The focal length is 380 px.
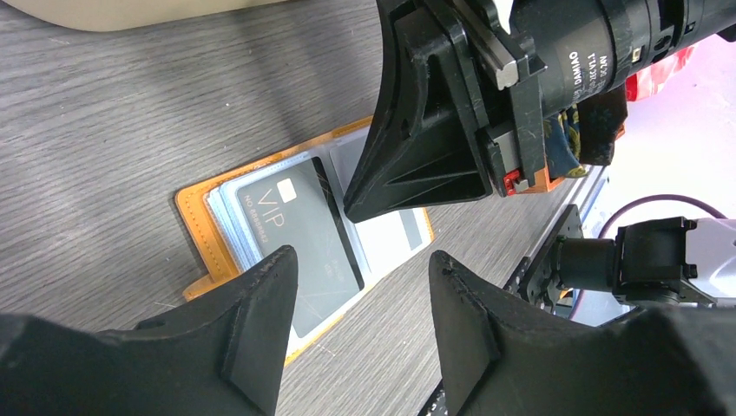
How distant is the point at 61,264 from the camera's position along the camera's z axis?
0.14 m

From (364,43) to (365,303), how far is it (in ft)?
0.57

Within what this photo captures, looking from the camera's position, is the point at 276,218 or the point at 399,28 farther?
the point at 276,218

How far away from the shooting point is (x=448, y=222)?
316mm

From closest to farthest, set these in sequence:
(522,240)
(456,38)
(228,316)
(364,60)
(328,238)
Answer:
(228,316) → (456,38) → (328,238) → (364,60) → (522,240)

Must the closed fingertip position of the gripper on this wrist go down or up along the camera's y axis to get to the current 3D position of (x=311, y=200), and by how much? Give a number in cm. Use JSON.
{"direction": "up", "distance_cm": 2.3}

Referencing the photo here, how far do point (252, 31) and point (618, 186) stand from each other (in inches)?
28.02

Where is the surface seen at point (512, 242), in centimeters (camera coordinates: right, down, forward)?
(15.5, 3.4, 40.1)

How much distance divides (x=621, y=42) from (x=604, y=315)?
1.866 feet

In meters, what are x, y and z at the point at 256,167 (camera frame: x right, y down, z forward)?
(-0.056, -0.022, 0.188)

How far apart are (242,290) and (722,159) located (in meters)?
0.74

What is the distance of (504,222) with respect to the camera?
1.277ft

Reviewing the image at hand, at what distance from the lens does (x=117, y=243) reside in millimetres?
150

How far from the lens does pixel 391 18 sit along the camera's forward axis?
0.14m

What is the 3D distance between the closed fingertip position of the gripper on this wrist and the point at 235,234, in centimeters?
6.5

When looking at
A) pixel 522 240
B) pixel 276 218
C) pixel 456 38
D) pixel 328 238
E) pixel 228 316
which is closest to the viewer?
pixel 228 316

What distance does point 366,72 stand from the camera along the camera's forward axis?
0.25 metres

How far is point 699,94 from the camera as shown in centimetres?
54.1

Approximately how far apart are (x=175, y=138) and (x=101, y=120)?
2.8 cm

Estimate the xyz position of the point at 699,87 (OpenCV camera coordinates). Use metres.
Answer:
(0.481, -0.178, 0.538)

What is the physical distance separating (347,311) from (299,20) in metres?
0.18

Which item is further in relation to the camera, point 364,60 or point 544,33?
point 364,60

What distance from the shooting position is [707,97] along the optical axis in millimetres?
537

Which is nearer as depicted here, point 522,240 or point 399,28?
point 399,28

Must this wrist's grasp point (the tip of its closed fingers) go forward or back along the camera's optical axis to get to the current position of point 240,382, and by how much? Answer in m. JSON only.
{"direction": "back", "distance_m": 0.067}

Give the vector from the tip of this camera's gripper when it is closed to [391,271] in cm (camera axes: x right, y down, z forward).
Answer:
(1.8, 2.2, 9.6)

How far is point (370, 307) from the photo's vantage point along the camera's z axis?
0.818 ft
